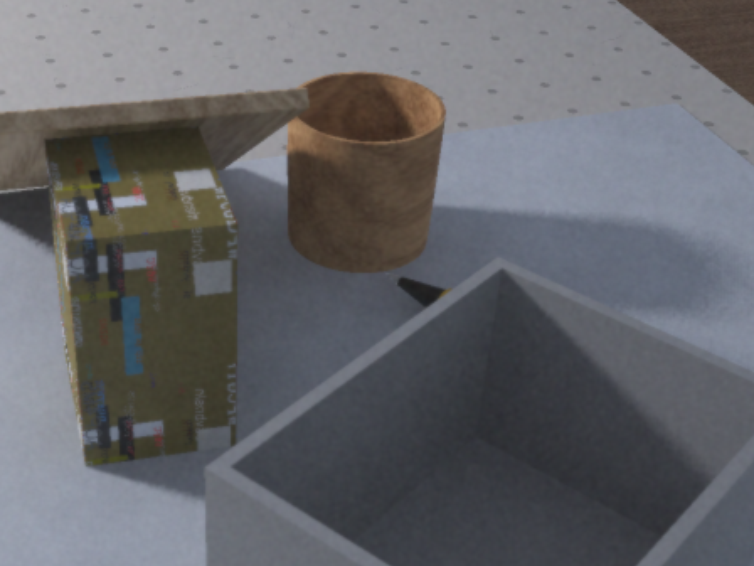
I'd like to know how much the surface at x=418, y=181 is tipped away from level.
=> 88 deg.
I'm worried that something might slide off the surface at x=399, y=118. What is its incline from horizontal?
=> 89 deg.
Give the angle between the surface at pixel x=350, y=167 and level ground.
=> 89 deg.
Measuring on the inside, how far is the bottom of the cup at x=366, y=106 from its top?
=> 0.049 metres.
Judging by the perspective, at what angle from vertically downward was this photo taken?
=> 56 deg.
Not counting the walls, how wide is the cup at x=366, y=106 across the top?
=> 0.051 metres.
